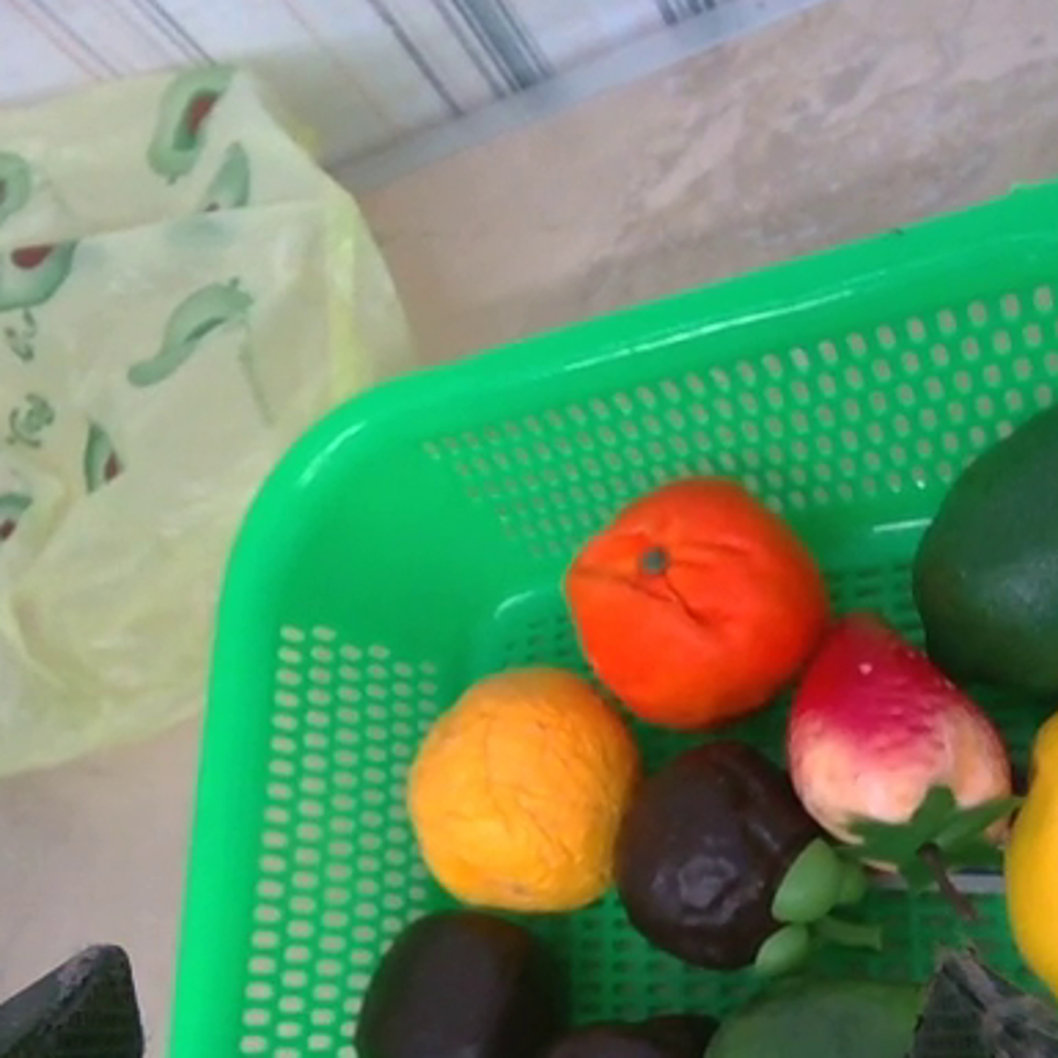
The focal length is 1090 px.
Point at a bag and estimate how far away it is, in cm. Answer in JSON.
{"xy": [61, 320], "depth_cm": 41.8}
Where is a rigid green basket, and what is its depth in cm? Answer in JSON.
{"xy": [240, 817], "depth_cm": 31.8}
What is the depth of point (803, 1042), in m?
0.252
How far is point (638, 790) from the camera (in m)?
0.318
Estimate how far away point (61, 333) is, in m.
0.420
